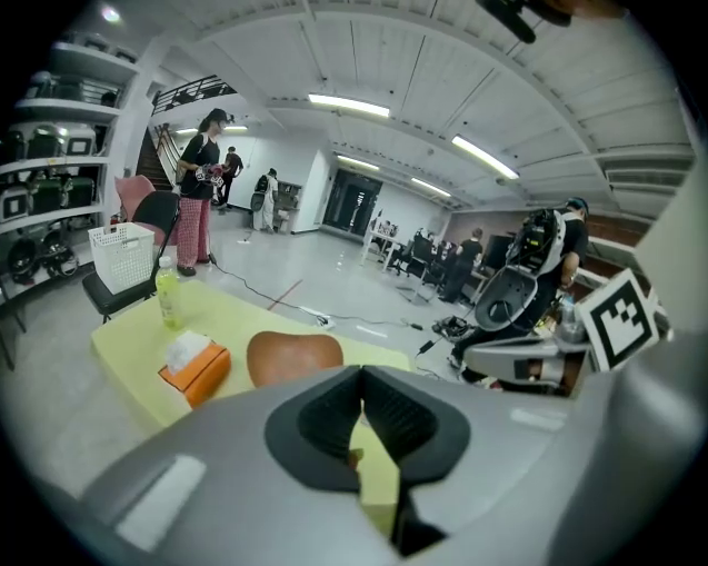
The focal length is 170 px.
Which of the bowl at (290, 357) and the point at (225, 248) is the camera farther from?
point at (225, 248)
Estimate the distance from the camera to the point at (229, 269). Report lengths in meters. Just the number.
1.61
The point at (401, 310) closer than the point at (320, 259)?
Yep.
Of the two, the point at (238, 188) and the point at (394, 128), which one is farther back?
point at (238, 188)
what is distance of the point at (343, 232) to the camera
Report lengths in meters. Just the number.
5.07
